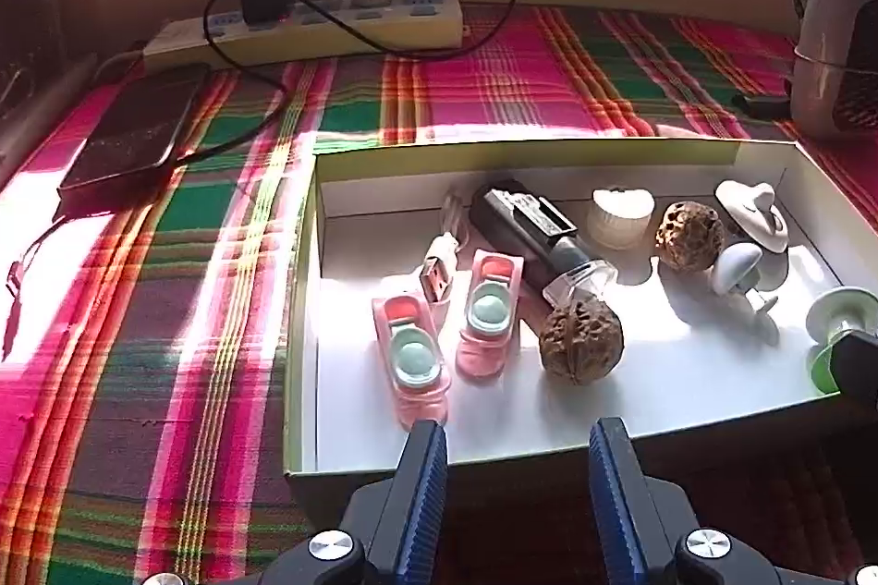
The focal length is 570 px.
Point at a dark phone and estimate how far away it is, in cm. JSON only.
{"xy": [122, 165], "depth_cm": 25.2}
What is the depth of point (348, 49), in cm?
38.3
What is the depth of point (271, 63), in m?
0.38
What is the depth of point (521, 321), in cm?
21.4
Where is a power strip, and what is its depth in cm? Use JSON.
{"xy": [414, 19], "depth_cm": 38.1}
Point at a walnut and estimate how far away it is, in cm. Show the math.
Location: (584, 333)
Endpoints: (540, 352), (621, 331)
Span in pixels = sqrt((621 - 540)**2 + (352 - 331)**2) = 84 px
True span ~ 2.8 cm
Distance = focal length * true span / span in pixels = 570 * 2.8 / 84 = 19.0 cm
